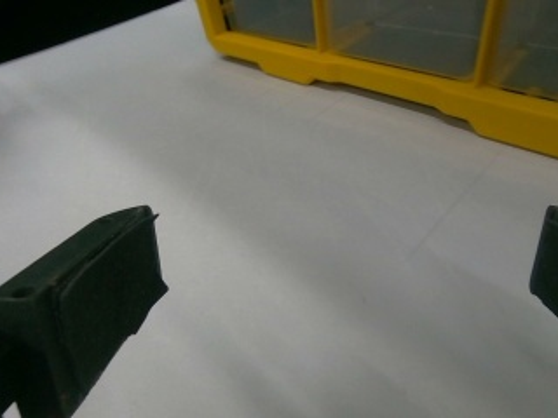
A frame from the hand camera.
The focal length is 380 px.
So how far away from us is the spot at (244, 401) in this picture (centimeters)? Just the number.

13.4

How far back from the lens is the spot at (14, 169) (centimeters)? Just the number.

27.6

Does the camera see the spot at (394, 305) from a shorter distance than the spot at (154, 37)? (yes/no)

yes

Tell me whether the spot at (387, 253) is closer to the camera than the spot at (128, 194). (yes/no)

yes

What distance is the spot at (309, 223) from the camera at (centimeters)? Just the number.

19.2

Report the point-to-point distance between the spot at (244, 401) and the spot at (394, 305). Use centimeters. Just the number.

6.8

